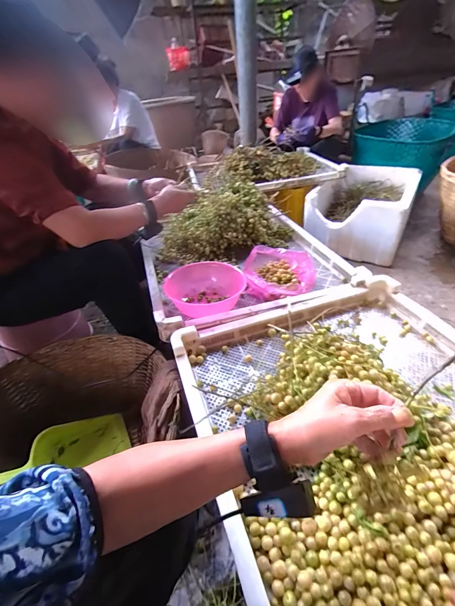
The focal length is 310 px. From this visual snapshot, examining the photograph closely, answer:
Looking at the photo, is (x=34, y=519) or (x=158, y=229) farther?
(x=158, y=229)

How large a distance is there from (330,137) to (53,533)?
85.63 inches

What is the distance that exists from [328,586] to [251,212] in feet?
3.065

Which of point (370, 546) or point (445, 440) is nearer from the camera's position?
point (370, 546)

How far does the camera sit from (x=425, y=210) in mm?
1919

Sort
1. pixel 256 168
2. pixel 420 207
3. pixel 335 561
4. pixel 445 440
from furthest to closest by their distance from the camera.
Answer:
pixel 420 207 → pixel 256 168 → pixel 445 440 → pixel 335 561

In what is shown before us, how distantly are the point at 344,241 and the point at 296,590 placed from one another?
4.560 feet

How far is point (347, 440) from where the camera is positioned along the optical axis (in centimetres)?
28.3

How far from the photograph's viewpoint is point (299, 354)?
1.985ft

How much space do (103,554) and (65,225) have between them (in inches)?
25.99

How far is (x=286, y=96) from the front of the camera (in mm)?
1998

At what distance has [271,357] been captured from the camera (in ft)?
2.241

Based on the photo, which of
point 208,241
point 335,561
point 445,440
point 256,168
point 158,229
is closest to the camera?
point 335,561

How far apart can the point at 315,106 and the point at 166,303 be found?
1.824 meters

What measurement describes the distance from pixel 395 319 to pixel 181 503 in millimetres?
664

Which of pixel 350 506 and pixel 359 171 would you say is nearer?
pixel 350 506

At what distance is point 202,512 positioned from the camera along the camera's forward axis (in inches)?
25.75

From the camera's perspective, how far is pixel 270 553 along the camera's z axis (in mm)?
402

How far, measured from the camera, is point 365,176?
1.793 m

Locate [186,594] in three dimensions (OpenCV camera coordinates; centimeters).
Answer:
(-7.4, 53.0, 55.3)

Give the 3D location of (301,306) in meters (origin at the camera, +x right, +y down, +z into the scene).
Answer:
(0.187, 0.009, 0.771)

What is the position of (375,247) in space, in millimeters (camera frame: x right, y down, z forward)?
(697, -263, 1441)

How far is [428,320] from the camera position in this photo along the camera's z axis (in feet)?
2.365
